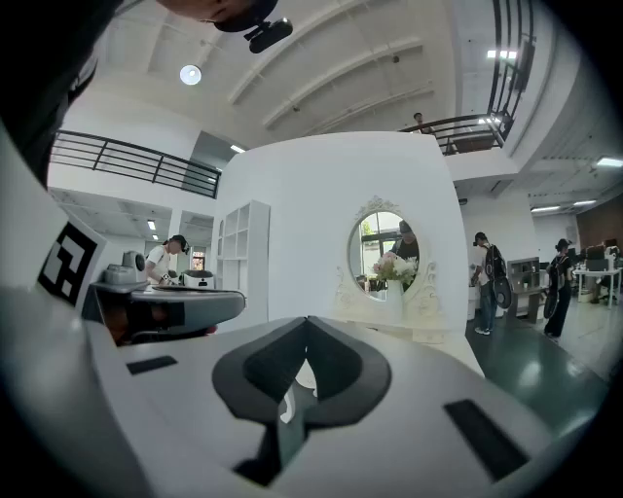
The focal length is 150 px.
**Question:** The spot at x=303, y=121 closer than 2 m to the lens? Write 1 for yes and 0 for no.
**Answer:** 0

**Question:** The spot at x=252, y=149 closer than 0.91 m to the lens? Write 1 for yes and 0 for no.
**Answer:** 0

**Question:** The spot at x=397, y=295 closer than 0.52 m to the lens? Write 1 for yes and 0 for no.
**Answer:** 0

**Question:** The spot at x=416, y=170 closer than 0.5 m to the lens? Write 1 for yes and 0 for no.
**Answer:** 0

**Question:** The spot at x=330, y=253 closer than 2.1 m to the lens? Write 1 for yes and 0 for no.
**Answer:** 1

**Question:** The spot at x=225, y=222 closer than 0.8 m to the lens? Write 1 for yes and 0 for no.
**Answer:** 0

